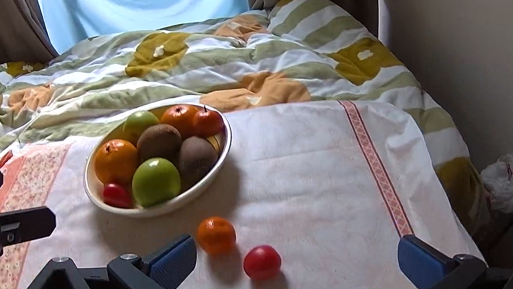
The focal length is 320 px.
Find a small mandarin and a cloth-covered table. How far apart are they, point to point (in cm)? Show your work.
Small mandarin: at (217, 235), depth ~ 27.9 cm
Cloth-covered table: at (332, 173), depth ~ 36.6 cm
Offset in the image plane ~ 12.7 cm
Depth offset = 36.6 - 27.9 = 8.7 cm
Total distance = sqrt(offset in the image plane**2 + depth offset**2) = sqrt(12.7**2 + 8.7**2) = 15.4 cm
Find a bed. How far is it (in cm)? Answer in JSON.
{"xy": [205, 59], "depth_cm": 89.5}
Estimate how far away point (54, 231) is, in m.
0.311
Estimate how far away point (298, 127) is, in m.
0.429
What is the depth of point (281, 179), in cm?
36.4
